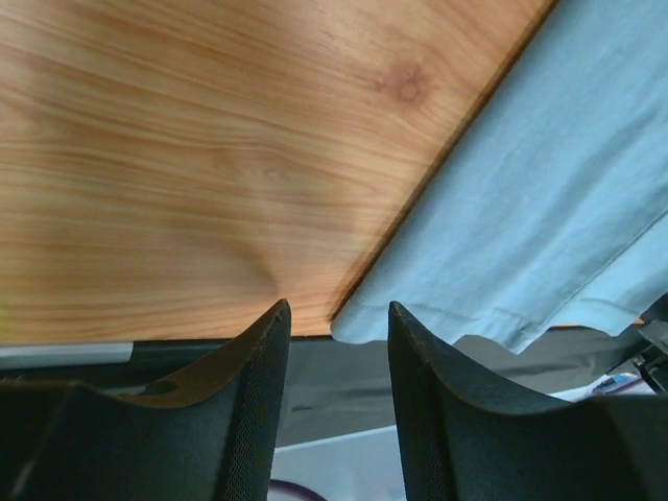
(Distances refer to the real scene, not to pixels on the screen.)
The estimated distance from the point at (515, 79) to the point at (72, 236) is 127mm.
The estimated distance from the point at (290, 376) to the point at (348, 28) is 160mm.
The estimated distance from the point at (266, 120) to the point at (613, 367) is 481mm.
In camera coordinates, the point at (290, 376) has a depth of 202mm.
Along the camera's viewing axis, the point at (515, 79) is 113mm out.
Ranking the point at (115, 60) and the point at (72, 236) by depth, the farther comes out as the point at (72, 236).
